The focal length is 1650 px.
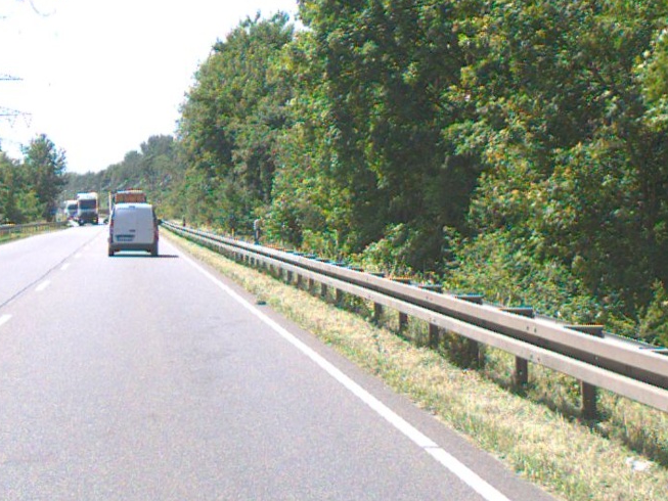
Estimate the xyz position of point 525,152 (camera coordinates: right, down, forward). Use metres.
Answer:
(2.92, -1.44, 25.80)

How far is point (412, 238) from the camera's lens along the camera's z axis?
4212 cm

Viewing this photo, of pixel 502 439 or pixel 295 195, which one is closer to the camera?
pixel 502 439

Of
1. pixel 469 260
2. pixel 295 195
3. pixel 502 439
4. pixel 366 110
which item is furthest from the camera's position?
pixel 295 195

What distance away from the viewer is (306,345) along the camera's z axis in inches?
745

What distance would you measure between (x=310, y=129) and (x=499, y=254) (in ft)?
61.1

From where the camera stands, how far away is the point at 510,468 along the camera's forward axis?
10235 mm

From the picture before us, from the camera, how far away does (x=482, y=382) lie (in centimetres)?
1447

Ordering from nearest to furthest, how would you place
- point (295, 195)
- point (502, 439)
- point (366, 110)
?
1. point (502, 439)
2. point (366, 110)
3. point (295, 195)

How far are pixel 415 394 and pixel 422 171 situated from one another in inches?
1129

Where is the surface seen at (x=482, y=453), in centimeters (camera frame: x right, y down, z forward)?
(93, 123, 1068)

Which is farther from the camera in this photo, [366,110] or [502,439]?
[366,110]

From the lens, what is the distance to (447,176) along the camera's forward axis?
40.1 m

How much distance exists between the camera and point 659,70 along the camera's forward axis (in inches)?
812

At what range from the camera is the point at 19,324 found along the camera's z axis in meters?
21.7

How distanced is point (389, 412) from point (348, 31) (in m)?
28.7

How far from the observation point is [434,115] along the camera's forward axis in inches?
1630

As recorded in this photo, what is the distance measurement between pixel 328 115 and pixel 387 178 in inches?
175

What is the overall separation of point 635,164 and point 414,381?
37.2 ft

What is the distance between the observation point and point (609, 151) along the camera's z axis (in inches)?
965

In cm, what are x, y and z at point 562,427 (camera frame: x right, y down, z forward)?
(152, 114, 1141)

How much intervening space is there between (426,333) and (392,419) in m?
5.74
